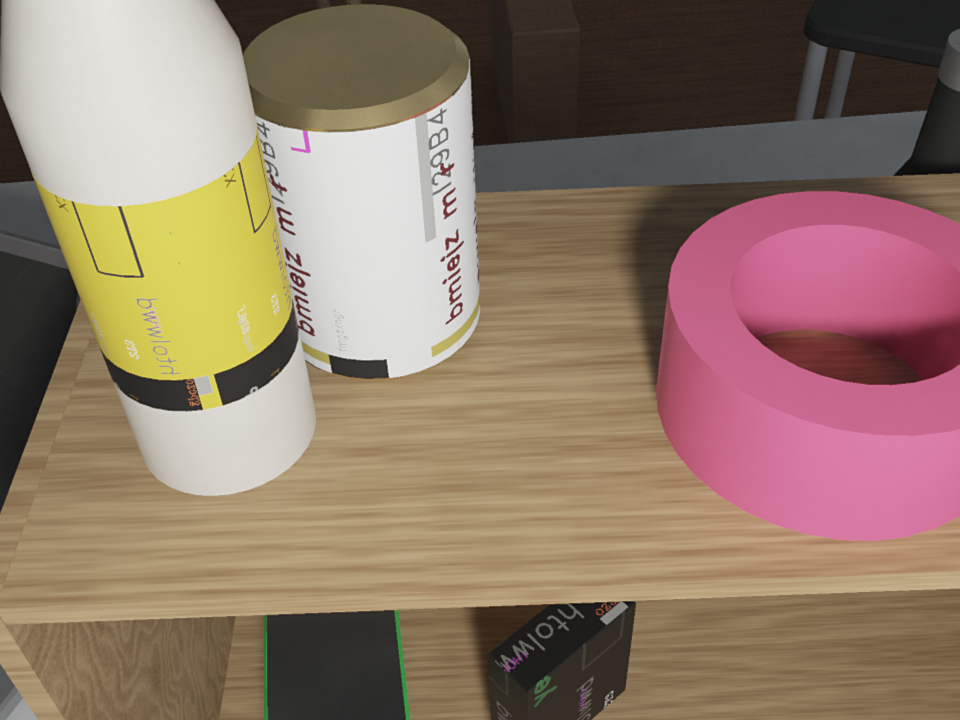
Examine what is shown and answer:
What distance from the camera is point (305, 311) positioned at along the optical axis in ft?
1.184

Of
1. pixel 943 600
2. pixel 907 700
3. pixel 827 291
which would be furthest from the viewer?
pixel 943 600

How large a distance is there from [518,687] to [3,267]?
348mm

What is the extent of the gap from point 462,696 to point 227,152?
1.253ft

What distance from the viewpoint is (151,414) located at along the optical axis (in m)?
0.322

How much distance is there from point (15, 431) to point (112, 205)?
37.8 centimetres

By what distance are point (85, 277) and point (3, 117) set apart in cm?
232.5

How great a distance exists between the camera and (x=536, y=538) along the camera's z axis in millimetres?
329

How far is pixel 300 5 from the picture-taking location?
2694 millimetres

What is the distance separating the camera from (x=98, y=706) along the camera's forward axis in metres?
0.395

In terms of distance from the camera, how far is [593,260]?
0.425 meters

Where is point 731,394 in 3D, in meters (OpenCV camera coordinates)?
(0.073, 0.010, 0.309)

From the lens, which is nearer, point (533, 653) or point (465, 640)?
point (533, 653)

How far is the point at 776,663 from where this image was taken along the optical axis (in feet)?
1.892

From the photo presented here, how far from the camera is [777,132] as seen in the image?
38.07 inches

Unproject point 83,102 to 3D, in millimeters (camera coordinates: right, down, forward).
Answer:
(-92, -60, 247)

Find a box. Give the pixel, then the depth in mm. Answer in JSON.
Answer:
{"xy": [562, 662], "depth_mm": 488}

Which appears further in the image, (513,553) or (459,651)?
(459,651)
